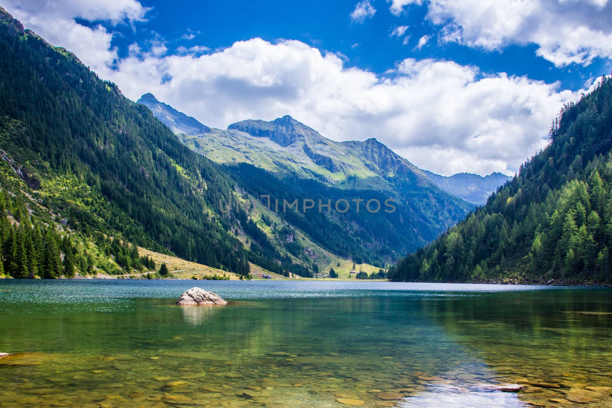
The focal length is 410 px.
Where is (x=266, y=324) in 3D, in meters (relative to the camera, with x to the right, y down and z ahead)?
(-4.39, 13.20, 45.03)

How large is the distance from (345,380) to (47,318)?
3878 centimetres

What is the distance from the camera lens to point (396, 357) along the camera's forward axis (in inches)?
1075

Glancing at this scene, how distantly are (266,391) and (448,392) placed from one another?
8.45 m

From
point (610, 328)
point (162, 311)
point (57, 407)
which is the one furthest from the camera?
point (162, 311)

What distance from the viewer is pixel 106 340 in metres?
32.2

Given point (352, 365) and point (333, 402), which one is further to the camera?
point (352, 365)

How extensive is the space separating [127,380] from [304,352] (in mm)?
12290

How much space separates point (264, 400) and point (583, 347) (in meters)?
25.9

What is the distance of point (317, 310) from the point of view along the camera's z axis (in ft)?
214

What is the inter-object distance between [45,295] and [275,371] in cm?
7483

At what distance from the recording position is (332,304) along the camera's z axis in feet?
258

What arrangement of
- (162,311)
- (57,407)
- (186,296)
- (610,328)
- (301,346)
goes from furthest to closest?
(186,296) > (162,311) > (610,328) > (301,346) > (57,407)

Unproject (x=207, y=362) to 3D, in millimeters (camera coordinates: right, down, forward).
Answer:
(-6002, 9688, 25062)

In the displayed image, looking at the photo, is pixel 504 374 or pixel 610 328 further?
pixel 610 328

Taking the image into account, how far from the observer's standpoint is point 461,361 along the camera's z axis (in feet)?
85.6

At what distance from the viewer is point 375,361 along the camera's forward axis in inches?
1024

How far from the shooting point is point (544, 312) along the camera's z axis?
56.9 m

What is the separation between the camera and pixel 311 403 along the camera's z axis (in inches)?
683

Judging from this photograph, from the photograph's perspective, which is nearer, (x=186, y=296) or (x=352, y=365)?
(x=352, y=365)

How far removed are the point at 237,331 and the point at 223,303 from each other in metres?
35.6

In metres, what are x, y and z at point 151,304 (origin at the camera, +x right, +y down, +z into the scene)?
(-25.78, 16.82, 68.25)

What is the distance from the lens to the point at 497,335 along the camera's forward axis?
37.1 m
